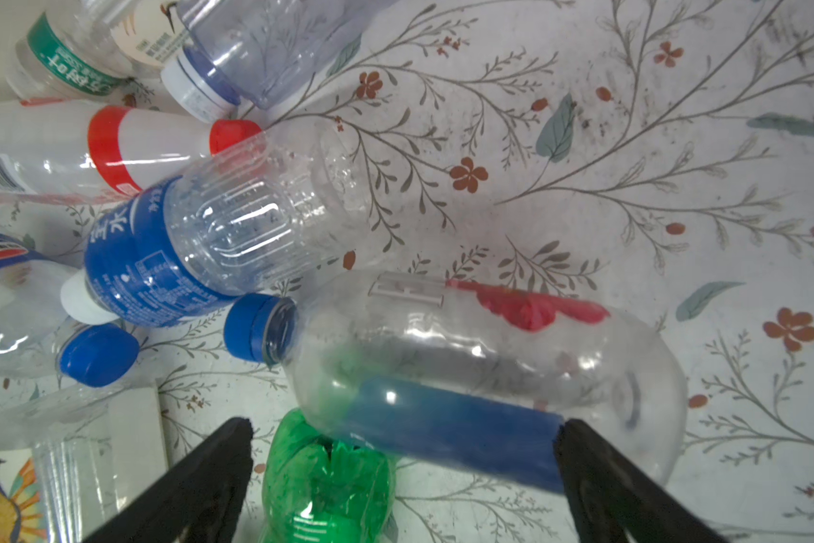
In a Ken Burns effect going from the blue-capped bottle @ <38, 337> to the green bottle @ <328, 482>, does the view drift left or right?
right
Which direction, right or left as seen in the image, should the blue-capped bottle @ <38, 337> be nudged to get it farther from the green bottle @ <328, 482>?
left
